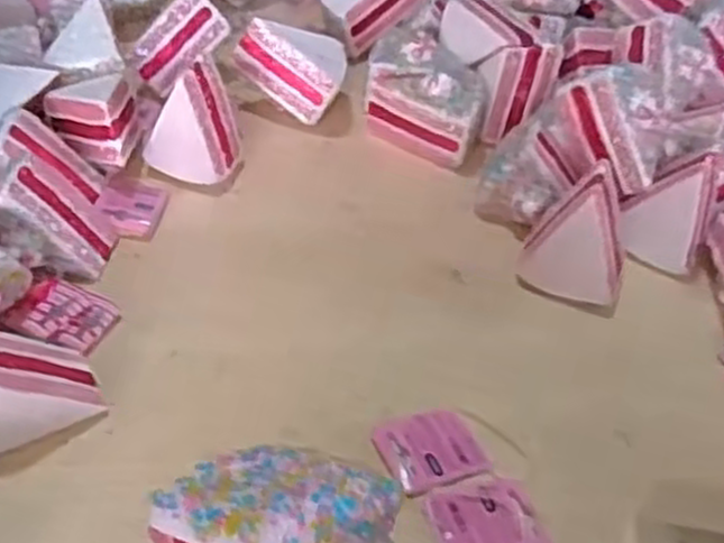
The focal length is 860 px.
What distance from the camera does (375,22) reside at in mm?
810

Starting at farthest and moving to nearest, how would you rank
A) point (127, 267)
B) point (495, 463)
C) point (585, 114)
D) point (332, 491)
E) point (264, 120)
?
point (264, 120) → point (585, 114) → point (127, 267) → point (495, 463) → point (332, 491)

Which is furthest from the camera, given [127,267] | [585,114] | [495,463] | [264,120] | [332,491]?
[264,120]

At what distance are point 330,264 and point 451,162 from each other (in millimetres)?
151

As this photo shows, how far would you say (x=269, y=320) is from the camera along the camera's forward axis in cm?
57.2

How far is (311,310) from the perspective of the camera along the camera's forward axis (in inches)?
23.08

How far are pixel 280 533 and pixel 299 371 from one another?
32.0 centimetres

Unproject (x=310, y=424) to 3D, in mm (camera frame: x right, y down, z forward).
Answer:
(-33, 94, 523)

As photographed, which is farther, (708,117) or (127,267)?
(708,117)

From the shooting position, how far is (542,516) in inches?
19.49

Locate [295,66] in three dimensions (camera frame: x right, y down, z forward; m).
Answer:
(-0.055, -0.162, 0.686)

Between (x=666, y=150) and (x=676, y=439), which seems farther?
(x=666, y=150)

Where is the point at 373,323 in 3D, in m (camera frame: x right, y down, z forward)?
(0.005, 0.036, 0.587)

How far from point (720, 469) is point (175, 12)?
20.59 inches

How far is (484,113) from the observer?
2.351ft

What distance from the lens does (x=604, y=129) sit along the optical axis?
0.638 meters

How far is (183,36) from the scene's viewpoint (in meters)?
0.707

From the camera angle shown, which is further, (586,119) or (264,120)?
(264,120)

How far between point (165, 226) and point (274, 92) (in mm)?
162

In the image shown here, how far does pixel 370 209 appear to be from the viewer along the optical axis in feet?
2.194

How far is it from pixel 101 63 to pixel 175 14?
0.302ft

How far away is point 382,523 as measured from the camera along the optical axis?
0.857ft

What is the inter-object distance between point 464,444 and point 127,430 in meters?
0.198
